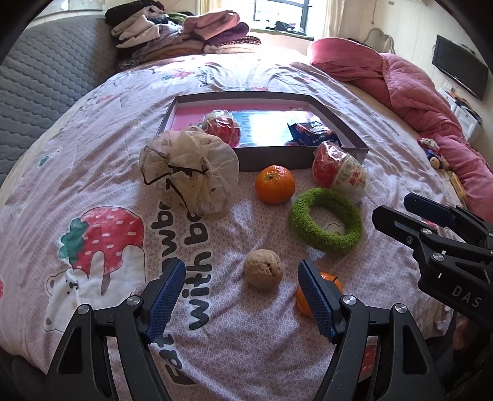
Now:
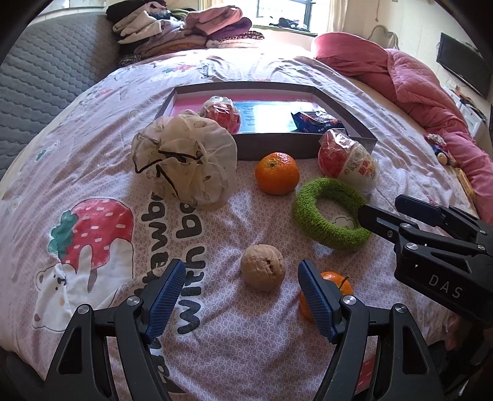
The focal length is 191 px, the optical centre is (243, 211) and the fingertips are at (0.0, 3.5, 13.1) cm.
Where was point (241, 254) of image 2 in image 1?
[243, 258]
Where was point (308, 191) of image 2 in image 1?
[302, 201]
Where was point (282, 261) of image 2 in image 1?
[280, 263]
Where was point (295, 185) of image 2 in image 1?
[291, 195]
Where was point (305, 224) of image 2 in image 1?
[300, 231]
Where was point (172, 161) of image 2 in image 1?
[181, 175]
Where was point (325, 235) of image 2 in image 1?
[318, 240]
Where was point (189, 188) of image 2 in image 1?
[196, 200]
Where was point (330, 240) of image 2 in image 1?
[322, 245]
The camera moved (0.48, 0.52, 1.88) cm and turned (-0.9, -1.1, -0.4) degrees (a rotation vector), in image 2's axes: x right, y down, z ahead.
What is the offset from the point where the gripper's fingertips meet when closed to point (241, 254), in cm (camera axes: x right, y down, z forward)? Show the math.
Same point in image 1: (243, 258)
Lens distortion: small
Corrected for the turn = (243, 258) rotated by (0.9, 1.1, 0.4) degrees = (246, 255)
Shift in x = 246 − 241 = 5 px, too small to triangulate
Estimated depth ≈ 14.5 cm
Right of the camera = (x − centre x) × depth / focal length = (241 − 243) × 14.5 / 191 = -0.2 cm
Down from the camera = (y − centre y) × depth / focal length = (254 − 211) × 14.5 / 191 = 3.3 cm
From the fingertips = (right, down, depth) − fingertips = (-0.2, 3.3, 14.5) − (0.0, 3.5, 13.1) = (-0.2, -0.2, 1.4) cm
Is that point where the fingertips would close? maybe
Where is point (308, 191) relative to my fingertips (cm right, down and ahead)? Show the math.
Same point in image 1: (302, 201)
Lens distortion: small
Corrected for the turn = (302, 201) rotated by (0.9, 1.1, 0.4) degrees = (306, 198)
Shift in y = 198 − 191 = 7 px, too small to triangulate
Estimated depth ≈ 15.6 cm
Right of the camera ≈ 5.5 cm
Down from the camera ≈ -1.7 cm
From the fingertips = (right, down, depth) − fingertips = (5.5, -1.7, 15.6) − (0.0, 3.5, 13.1) = (5.5, -5.2, 2.5) cm
Is that point where the fingertips would close? no
